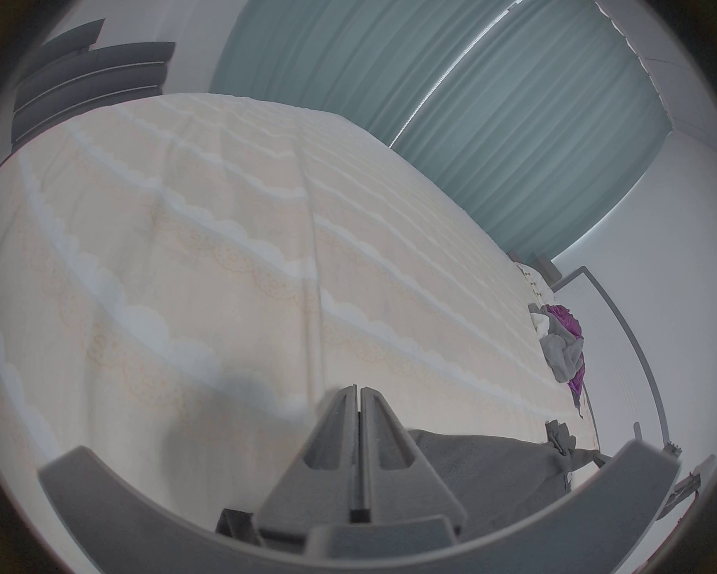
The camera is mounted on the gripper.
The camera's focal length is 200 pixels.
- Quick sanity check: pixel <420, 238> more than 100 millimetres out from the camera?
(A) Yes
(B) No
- A
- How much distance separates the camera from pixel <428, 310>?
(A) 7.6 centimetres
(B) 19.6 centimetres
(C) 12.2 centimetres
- B
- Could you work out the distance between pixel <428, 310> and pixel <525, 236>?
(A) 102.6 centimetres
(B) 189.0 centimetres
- B
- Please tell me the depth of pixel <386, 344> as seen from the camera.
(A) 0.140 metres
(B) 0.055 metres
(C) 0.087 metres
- A
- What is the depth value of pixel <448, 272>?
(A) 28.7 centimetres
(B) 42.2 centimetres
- A
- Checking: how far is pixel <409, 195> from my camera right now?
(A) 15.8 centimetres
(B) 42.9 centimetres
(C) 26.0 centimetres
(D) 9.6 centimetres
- B
